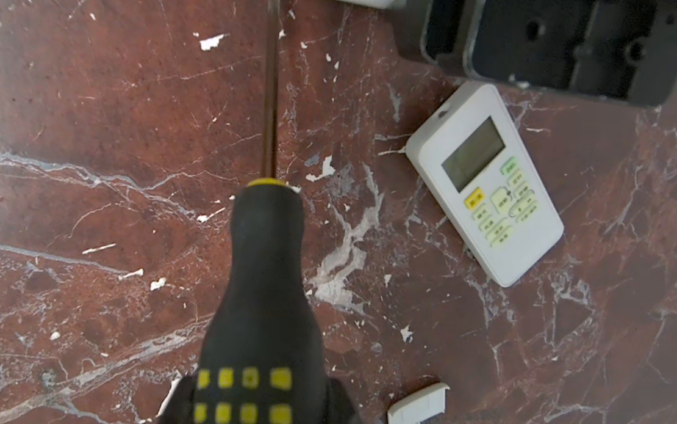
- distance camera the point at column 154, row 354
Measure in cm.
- about 22.3 centimeters
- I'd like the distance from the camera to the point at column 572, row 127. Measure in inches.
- about 11.7 inches
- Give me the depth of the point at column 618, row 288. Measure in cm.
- about 40.1 centimeters
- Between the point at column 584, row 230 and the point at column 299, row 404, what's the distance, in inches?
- about 13.1 inches
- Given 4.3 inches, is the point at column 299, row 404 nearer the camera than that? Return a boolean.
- true
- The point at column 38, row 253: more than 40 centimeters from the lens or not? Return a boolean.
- false
